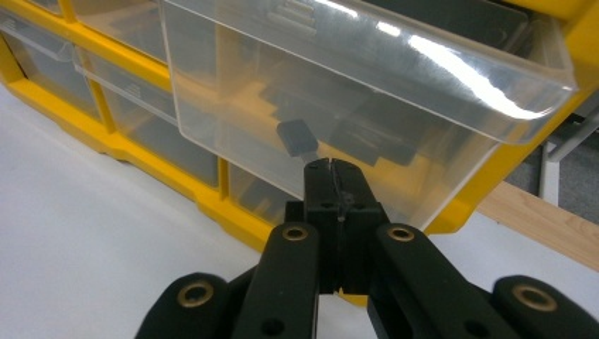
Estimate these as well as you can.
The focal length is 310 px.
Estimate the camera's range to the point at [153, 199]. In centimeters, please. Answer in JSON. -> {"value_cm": 25.7}
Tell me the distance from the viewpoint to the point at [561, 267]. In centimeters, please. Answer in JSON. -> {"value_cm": 27.7}
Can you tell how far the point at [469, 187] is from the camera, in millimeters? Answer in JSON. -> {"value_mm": 123}
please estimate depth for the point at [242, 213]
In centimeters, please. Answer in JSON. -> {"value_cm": 23.2}
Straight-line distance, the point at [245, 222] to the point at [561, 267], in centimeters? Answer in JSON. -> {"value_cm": 28.7}
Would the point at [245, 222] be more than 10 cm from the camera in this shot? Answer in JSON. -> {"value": true}
